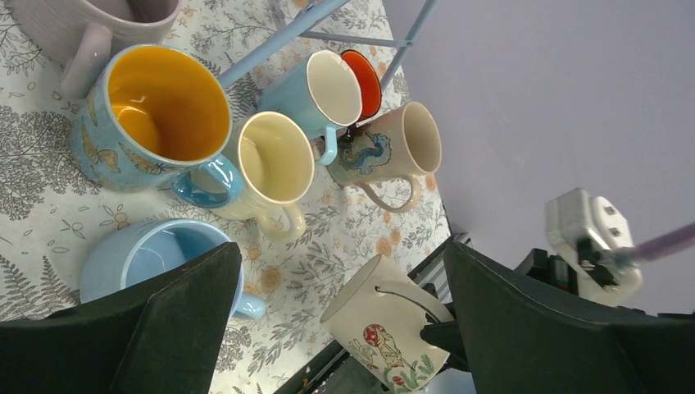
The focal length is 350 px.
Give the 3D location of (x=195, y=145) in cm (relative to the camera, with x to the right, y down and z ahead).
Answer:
(-12.7, -4.5, 28.9)

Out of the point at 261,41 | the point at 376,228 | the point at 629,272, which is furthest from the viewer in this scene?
the point at 376,228

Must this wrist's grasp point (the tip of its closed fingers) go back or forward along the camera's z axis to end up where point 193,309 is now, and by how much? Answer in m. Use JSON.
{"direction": "back", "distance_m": 0.046}

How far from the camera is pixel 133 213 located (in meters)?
0.313

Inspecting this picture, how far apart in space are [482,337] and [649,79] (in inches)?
25.38

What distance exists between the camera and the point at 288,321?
16.39 inches

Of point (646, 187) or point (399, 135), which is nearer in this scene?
point (399, 135)

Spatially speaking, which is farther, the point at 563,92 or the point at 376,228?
the point at 563,92

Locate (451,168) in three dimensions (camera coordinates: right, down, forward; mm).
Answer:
(226, -71, 783)

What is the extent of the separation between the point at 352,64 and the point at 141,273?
1.126 feet

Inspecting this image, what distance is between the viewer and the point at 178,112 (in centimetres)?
30.1

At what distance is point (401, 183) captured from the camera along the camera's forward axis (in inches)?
25.25

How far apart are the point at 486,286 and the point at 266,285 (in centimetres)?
33.4

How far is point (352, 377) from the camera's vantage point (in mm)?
475

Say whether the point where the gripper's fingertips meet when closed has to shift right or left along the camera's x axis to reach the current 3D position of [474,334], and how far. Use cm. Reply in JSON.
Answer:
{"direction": "right", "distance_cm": 4.3}

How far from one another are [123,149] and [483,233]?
72.8 cm

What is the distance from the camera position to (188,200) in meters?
0.325

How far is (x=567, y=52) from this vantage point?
0.587m

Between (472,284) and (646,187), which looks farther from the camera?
(646,187)

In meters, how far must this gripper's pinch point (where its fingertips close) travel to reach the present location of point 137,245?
0.166

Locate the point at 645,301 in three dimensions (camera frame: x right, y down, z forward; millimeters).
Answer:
(551, 187, 648)

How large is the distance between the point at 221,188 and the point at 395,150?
0.215 meters

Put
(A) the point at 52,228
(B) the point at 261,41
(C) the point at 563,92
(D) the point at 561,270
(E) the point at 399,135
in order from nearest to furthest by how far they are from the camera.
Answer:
(D) the point at 561,270 → (A) the point at 52,228 → (E) the point at 399,135 → (B) the point at 261,41 → (C) the point at 563,92

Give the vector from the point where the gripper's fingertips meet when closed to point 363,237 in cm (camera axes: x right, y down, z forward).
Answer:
(2.4, 3.8, 39.2)

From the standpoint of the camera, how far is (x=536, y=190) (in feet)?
2.276

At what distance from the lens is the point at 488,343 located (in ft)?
0.344

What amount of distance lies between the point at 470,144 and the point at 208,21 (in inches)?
21.32
